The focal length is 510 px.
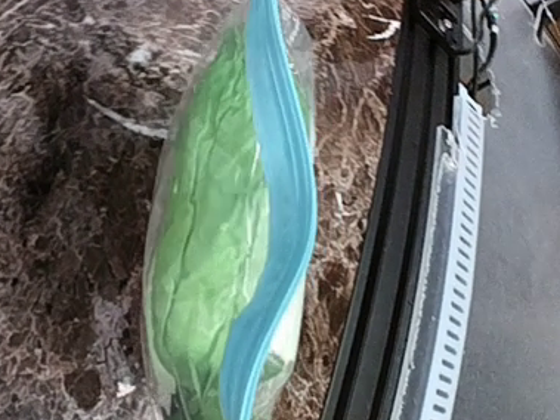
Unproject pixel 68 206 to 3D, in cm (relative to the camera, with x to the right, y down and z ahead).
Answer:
(-8.7, -0.1, 19.7)

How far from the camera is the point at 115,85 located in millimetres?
222

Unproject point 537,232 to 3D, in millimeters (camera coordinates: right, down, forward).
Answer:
(270, 24, 487)

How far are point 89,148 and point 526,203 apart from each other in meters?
0.434

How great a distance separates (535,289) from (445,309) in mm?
175

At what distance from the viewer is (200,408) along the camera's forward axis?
123 millimetres

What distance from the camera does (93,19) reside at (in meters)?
0.221

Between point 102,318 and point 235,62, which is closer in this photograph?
point 235,62

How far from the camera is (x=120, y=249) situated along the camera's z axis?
0.684 feet

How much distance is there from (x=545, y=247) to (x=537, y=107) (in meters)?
0.186

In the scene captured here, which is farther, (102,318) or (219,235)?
(102,318)

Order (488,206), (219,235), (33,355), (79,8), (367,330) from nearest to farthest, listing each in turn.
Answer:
(219,235) → (33,355) → (79,8) → (367,330) → (488,206)

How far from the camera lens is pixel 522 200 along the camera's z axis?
1.554ft

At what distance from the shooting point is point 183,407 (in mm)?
125

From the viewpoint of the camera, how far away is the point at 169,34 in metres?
0.248

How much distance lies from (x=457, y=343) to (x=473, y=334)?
2.5 cm

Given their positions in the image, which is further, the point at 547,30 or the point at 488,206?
the point at 547,30

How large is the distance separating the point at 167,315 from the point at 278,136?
56mm

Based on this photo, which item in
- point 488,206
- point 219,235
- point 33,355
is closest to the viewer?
point 219,235

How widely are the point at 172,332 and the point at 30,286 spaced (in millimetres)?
84

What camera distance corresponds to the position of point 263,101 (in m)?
0.133

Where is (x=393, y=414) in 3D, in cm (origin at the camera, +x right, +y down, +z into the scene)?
(7.3, 12.7, 29.4)

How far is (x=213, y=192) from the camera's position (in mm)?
144
